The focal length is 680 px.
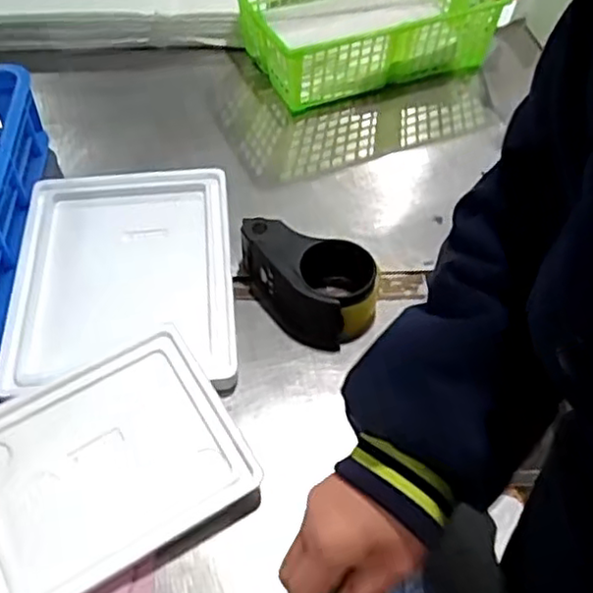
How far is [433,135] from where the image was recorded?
90.4cm

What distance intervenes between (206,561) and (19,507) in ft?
0.524

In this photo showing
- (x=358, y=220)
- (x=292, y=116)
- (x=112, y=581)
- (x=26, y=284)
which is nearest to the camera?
(x=112, y=581)

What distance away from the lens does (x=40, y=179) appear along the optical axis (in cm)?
78.1

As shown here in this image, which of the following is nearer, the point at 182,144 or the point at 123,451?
the point at 123,451

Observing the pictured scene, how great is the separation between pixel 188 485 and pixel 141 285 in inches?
9.20

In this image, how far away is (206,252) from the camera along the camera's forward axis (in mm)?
742

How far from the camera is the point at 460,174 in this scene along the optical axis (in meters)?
0.847

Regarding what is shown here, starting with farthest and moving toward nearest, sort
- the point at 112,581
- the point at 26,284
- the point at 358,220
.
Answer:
1. the point at 358,220
2. the point at 26,284
3. the point at 112,581

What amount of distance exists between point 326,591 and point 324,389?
0.919ft

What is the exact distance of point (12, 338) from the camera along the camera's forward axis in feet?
2.130

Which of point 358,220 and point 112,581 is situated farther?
point 358,220

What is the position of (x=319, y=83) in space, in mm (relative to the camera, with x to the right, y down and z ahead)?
(30, -282, 899)

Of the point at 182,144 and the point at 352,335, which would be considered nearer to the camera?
the point at 352,335

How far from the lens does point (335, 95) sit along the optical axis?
935 mm

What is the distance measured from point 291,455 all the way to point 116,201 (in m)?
0.365

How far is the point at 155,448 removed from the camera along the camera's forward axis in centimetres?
58.1

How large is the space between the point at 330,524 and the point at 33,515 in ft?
0.933

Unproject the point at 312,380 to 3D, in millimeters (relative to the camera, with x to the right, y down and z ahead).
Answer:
(15, 81, 665)

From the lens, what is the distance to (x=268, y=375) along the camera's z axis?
2.179ft

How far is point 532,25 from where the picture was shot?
102.5 centimetres

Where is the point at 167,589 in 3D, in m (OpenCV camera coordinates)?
(-0.102, 0.231, 0.536)

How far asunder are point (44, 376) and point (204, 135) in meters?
0.462
